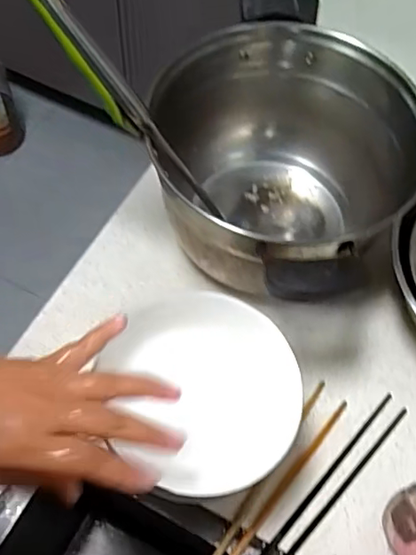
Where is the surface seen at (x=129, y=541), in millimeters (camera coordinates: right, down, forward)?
(-90, 303, 622)

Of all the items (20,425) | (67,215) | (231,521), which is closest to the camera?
(20,425)

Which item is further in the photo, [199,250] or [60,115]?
[60,115]

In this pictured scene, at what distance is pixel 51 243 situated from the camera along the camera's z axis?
165.7 cm

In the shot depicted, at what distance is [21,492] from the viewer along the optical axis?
0.476 m

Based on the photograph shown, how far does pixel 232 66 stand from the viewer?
22.12 inches

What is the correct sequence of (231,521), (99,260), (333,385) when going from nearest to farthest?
1. (231,521)
2. (333,385)
3. (99,260)

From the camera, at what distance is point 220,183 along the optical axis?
24.99 inches

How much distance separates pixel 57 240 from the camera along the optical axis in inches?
65.01

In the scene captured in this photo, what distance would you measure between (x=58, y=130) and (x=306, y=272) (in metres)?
1.441

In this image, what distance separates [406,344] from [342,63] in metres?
0.274

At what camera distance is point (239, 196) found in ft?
2.051

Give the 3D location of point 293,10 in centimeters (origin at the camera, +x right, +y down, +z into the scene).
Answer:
(8.2, -25.7, 56.6)

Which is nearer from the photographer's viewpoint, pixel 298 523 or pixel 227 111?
pixel 298 523

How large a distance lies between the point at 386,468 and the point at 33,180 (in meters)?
1.355

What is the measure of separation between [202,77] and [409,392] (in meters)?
0.363

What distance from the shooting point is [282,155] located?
644mm

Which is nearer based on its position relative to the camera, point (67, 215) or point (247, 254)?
point (247, 254)

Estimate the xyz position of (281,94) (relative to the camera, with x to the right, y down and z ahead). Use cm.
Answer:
(7.4, -18.4, 58.6)

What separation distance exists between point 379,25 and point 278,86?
0.407 m

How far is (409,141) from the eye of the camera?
526mm

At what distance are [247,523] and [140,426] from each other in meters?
0.196

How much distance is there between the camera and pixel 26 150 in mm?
1642
